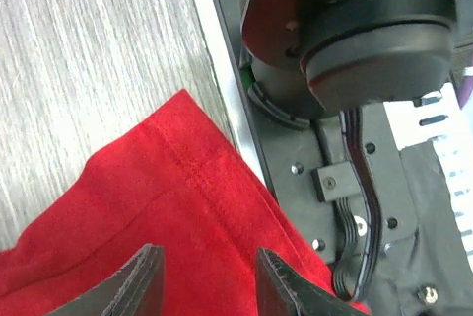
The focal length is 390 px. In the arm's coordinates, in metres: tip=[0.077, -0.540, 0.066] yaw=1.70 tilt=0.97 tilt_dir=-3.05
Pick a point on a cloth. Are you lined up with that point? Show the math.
Cloth: at (171, 187)
Going straight down, the gripper lands at: (205, 255)
Gap right in the picture ≈ -0.016 m
Gap up in the picture ≈ 0.033 m
Picture right, in the arm's axes = (cos(yaw), sin(yaw)) = (cos(1.70), sin(1.70)) = (-0.129, 0.992)
Picture up, in the arm's axes = (-sin(yaw), cos(yaw)) = (-0.992, -0.129)
Move = gap right × picture right + gap up × picture up = -0.016 × (-0.129, 0.992) + 0.033 × (-0.992, -0.129) = (-0.031, -0.020) m
Goal = tip + move = (0.077, -0.540) + (-0.031, -0.020) = (0.046, -0.560) m
Length of the move = √((-0.031)² + (-0.020)²) = 0.037 m
Lined up (within 0.02 m)? 0.037 ≥ 0.02, so no
